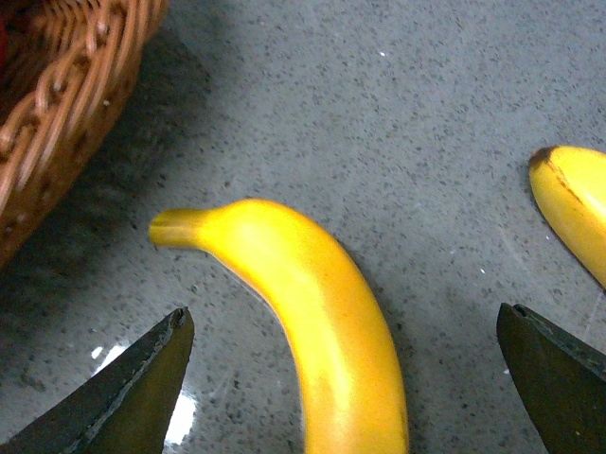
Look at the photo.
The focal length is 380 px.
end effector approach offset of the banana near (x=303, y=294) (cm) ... 2.6
